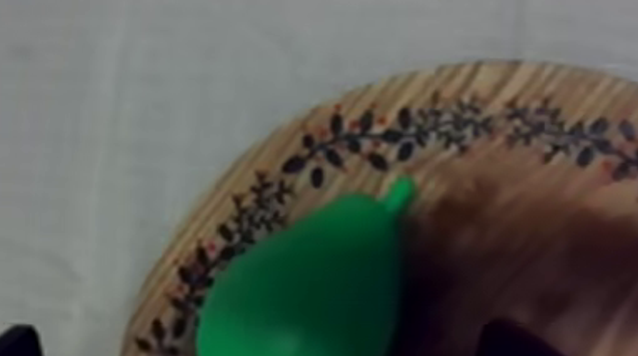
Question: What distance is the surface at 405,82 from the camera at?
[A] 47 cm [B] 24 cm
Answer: B

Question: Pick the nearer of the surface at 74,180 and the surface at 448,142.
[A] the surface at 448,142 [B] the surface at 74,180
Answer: A

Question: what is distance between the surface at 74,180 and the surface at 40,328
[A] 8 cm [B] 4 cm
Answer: A

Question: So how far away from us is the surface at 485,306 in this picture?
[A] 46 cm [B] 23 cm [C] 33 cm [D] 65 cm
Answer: B

